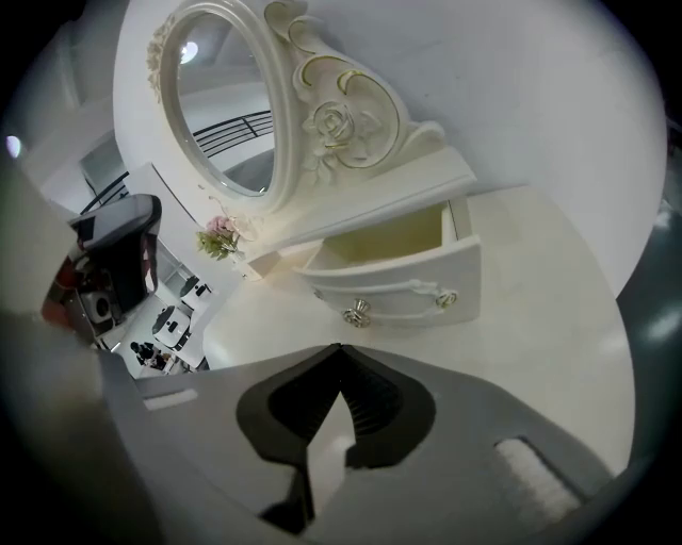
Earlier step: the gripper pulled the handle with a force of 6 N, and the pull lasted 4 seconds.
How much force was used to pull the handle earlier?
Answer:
6 N
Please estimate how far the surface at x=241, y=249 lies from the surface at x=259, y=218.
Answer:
Roughly 32.6 centimeters in a straight line.
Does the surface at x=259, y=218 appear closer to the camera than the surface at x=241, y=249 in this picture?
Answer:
yes
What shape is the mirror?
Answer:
Oval
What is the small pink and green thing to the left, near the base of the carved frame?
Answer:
It looks like a small bunch of flowers with green leaves.
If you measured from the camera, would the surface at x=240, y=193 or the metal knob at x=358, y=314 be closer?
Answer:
the metal knob at x=358, y=314
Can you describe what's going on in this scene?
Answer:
A wide-angle view looks over a gray gripper with black fingertips toward an ornate cream-colored dressing table. The furniture has carved trim with gold accents, and one of its parts is standing open. Behind it are pale walls, and more of the room is visible off to the left.
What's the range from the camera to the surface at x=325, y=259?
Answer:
I'd say 19.1 centimeters.
